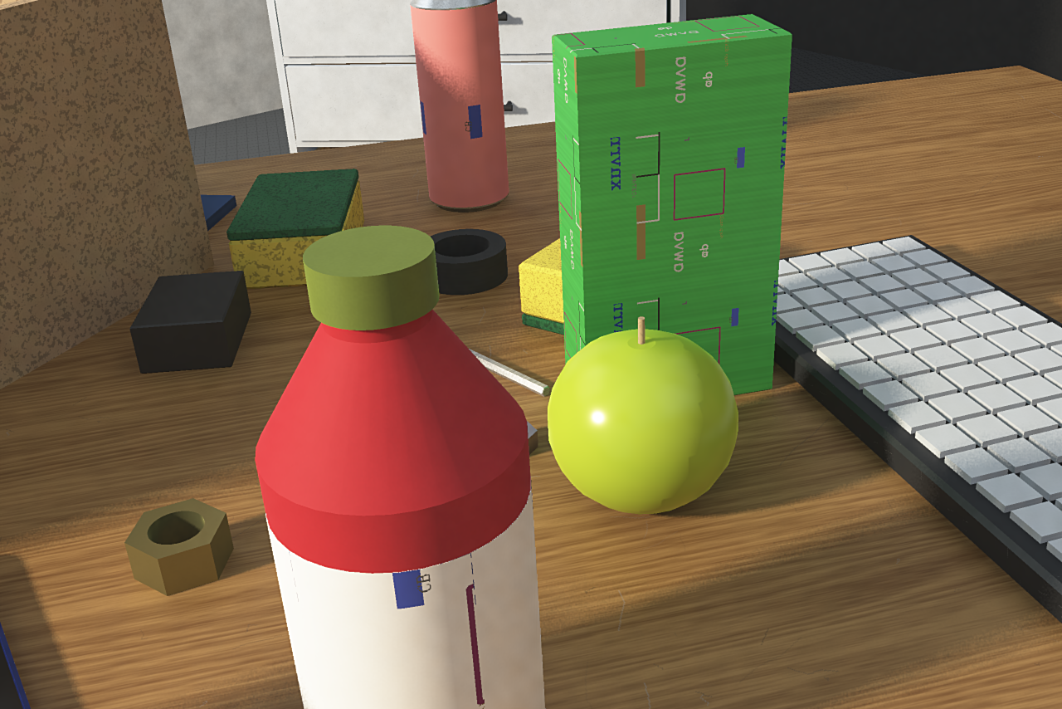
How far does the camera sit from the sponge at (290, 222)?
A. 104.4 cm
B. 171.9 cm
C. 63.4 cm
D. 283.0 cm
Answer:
C.
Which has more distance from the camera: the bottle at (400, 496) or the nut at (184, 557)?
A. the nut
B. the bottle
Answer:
A.
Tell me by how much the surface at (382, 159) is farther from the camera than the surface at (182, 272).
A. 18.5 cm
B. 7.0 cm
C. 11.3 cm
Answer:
A.
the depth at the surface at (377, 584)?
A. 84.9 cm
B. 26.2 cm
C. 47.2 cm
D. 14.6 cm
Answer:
B.
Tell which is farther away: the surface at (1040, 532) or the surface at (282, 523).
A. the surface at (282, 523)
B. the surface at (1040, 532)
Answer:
B.
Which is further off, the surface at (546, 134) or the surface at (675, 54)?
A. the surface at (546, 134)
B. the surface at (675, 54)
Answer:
A.
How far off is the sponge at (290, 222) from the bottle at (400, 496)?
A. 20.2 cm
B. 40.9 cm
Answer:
B.
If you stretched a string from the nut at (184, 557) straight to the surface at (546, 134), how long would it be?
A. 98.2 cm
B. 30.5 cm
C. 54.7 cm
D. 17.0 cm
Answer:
C.
